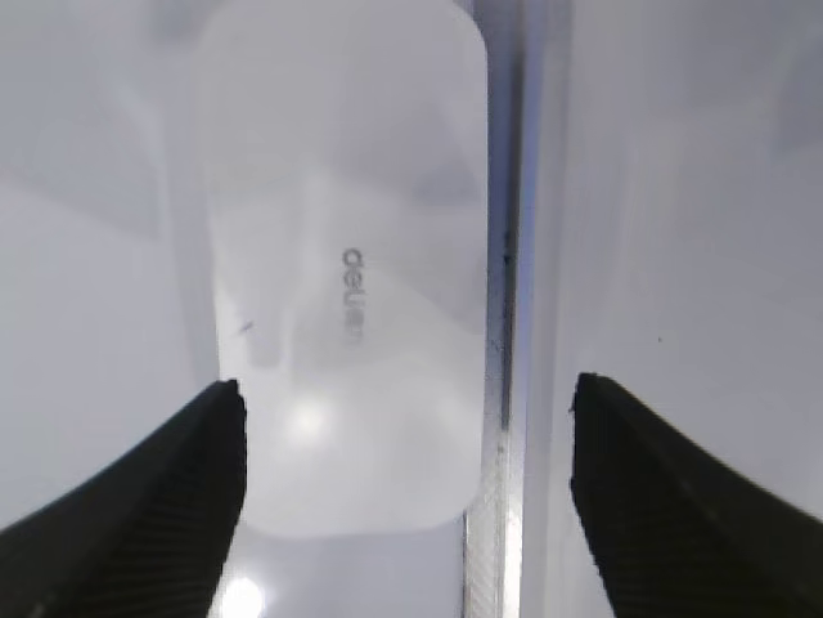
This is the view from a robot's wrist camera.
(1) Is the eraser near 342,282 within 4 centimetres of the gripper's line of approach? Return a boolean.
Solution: true
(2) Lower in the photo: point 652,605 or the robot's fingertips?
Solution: point 652,605
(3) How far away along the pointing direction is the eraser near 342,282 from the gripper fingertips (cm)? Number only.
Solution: 3.4
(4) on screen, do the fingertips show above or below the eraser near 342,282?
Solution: below
